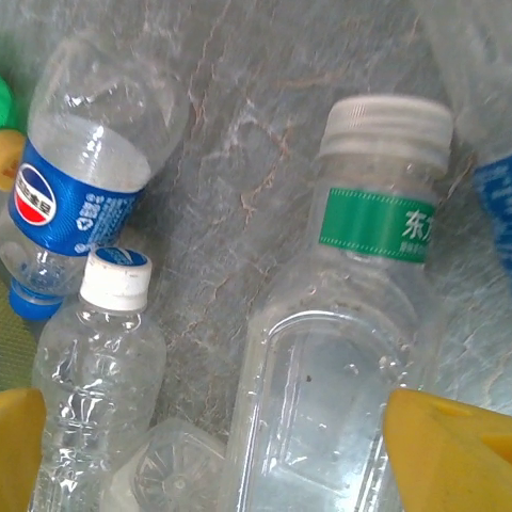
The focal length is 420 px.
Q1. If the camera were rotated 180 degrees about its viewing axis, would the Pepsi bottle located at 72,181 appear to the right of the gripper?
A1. Yes.

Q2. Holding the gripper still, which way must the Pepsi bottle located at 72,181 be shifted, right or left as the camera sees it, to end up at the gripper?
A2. Right.

